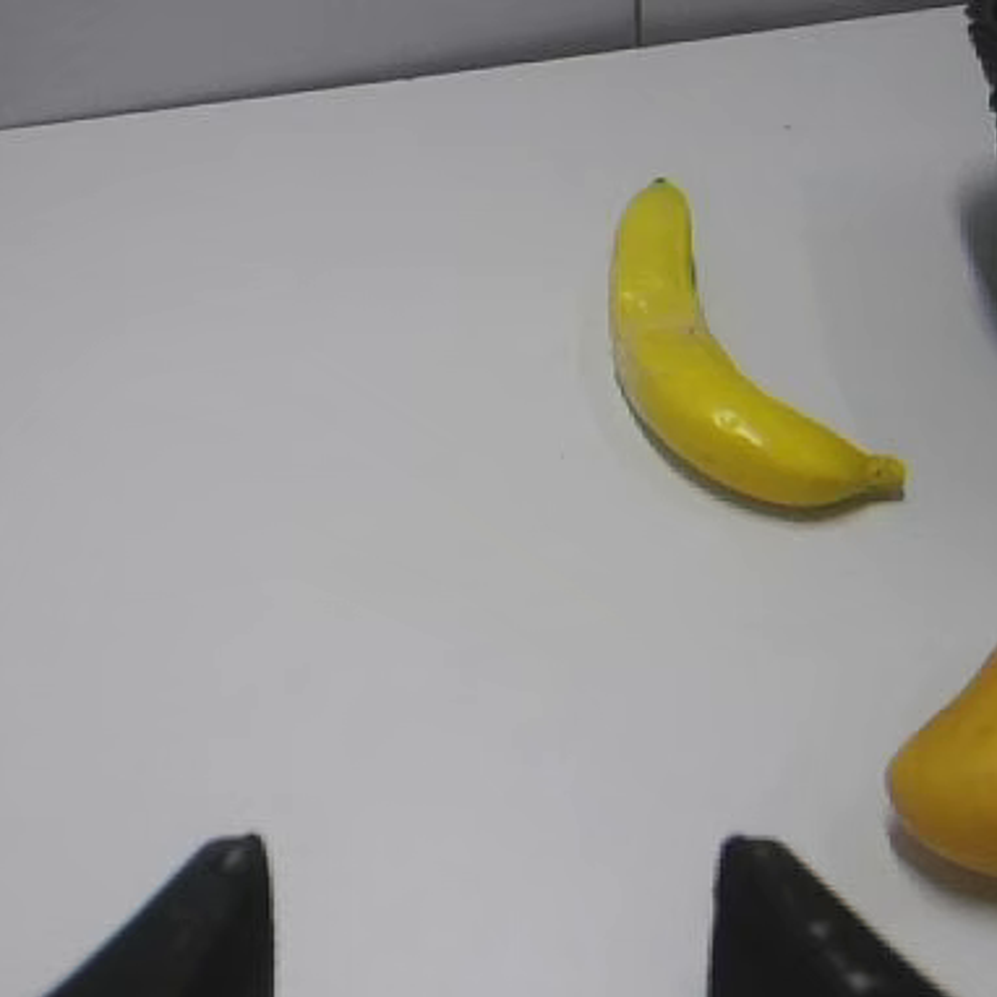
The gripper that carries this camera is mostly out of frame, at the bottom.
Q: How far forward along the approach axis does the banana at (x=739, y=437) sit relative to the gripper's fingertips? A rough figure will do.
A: 33 centimeters
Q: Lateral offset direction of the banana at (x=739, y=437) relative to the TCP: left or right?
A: right
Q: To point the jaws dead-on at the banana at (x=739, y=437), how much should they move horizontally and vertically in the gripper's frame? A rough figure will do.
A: right 9 centimeters and down 3 centimeters
